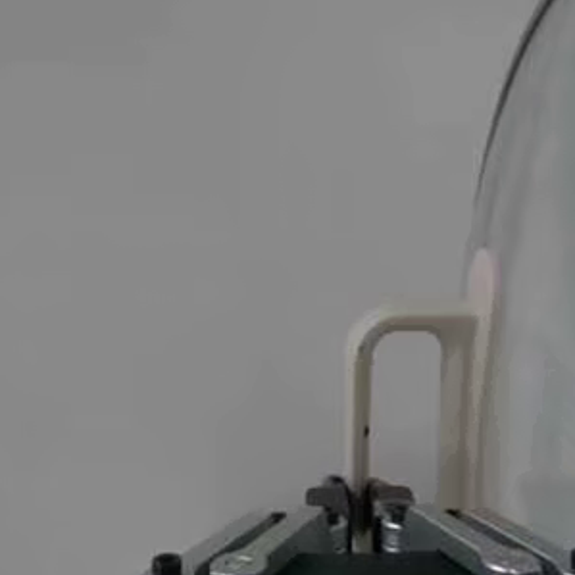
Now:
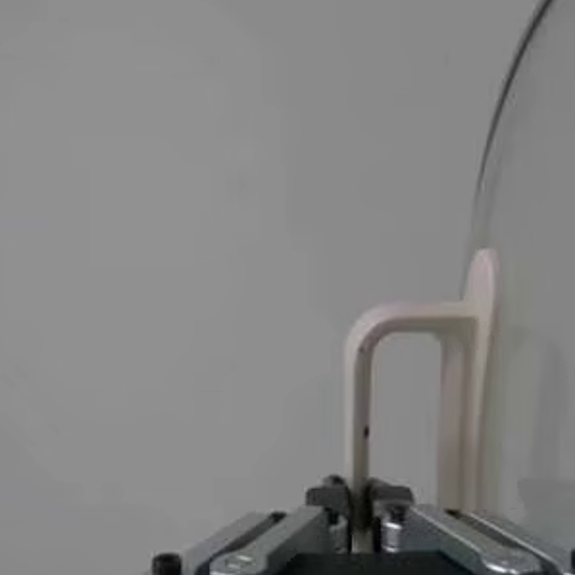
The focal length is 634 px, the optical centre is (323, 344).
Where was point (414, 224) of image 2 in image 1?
[123, 55]
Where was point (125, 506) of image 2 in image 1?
out of view
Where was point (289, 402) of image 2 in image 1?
[15, 250]
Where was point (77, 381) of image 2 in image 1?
out of view
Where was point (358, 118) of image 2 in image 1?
out of view
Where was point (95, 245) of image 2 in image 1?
out of view
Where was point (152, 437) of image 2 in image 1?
out of view
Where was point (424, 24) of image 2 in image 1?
out of view
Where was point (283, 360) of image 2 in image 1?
[5, 204]
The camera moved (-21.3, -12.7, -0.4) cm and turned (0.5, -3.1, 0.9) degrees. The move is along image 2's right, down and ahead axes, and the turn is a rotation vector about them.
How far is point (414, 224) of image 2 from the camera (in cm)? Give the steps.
Match in image 1: (123, 55)
Lens distortion: small
Without the rotation = (123, 55) rotated by (-0.5, 3.1, -0.9) degrees = (156, 69)
Parallax in x = 156 − 414 = -258 px
Pixels from centre = 156 − 323 = -167 px
Depth = (focal length × move right − pixels from centre × move ahead) / parallax = (634 × (-21.3) − (-167) × (-0.4)) / (-258) = (-13504.2 − 66.8) / (-258) = -13571 / (-258) = 52.6 cm
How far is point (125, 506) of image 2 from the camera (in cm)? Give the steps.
Match in image 1: out of view, so can't triangulate
Depth by eye ≈ 62.4 cm
